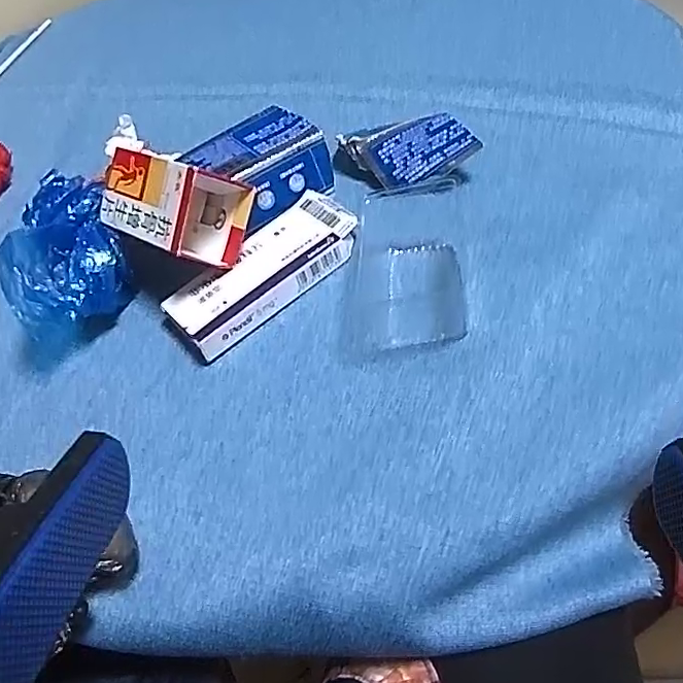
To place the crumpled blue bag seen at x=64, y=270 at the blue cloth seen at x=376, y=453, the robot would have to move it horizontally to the right in the image.
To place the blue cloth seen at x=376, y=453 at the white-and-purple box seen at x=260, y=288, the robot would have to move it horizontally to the left in the image.
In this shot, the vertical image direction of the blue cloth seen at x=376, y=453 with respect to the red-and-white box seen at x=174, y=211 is down.
